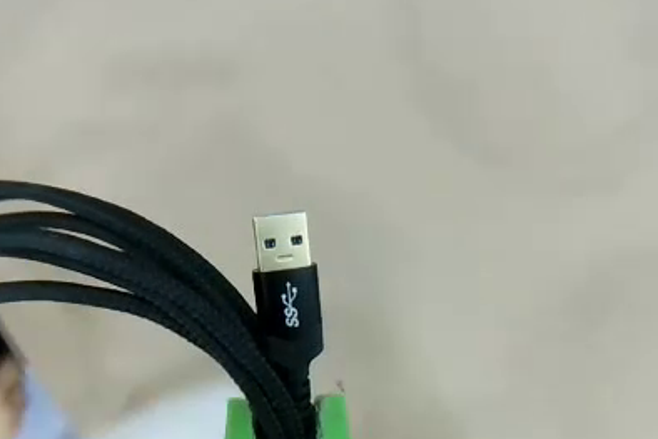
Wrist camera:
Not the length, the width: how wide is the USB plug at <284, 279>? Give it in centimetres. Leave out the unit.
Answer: 1.4
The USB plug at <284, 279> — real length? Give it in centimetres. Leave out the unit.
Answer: 4.4
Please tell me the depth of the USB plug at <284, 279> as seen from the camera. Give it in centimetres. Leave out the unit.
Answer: 13.3
